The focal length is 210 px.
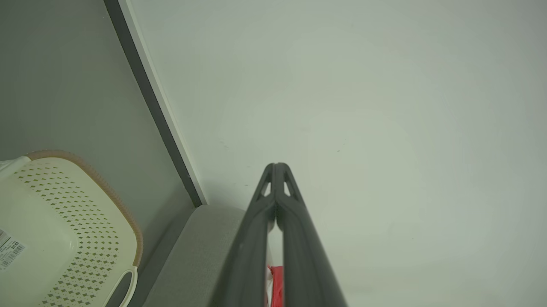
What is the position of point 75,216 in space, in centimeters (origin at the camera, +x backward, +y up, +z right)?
(-39.6, -11.1, -41.1)

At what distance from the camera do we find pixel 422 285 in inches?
40.25

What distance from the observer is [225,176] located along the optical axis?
0.78 m

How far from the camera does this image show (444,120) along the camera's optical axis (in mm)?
585

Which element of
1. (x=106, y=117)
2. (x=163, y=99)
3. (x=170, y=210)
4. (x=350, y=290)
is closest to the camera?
(x=106, y=117)

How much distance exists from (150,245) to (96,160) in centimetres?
31.4

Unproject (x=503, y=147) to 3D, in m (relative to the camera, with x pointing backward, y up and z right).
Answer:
(-0.606, 0.049, 0.719)

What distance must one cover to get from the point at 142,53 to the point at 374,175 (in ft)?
2.70

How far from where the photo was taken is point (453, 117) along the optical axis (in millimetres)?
576

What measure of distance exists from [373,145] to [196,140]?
1.950 ft

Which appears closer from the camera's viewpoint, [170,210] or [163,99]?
[163,99]

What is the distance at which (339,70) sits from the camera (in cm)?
54.6

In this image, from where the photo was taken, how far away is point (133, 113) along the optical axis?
1.961ft

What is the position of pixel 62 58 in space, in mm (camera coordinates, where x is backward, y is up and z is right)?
(-420, 234, -475)

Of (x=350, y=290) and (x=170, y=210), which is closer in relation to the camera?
(x=170, y=210)

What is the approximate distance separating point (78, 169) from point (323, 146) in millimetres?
604

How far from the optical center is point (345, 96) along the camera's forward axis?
0.58 m

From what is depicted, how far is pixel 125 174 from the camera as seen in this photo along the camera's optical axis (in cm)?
57.7

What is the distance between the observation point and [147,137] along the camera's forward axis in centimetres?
64.4

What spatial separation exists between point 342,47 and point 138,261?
70.0 centimetres

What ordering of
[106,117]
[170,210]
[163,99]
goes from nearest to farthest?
1. [106,117]
2. [163,99]
3. [170,210]

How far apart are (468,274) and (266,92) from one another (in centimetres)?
127.2

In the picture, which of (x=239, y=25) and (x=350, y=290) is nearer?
(x=239, y=25)
